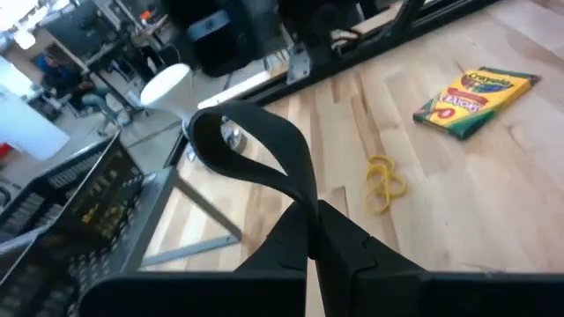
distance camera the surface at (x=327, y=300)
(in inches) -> 3.3
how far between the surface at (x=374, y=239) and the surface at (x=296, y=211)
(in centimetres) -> 2.8
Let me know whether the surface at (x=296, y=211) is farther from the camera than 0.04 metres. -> yes
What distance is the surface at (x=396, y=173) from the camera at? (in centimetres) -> 32.0
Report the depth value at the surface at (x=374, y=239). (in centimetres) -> 7.4
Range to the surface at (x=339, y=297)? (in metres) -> 0.071
